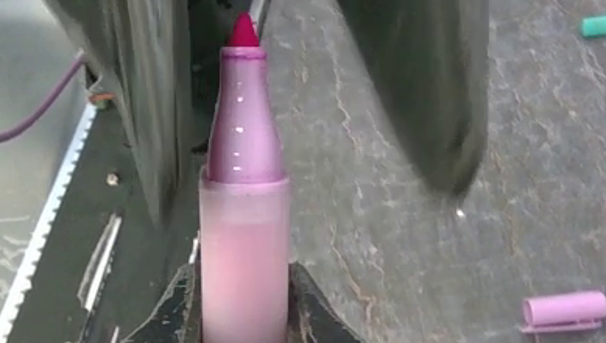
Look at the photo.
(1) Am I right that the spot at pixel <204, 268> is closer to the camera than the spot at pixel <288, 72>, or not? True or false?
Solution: true
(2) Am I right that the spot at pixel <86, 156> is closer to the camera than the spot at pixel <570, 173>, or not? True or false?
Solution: false
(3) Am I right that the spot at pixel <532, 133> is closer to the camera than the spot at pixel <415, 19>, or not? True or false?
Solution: false
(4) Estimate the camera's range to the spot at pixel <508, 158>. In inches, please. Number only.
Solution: 17.5
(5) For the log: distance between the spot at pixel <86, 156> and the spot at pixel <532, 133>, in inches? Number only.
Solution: 12.6
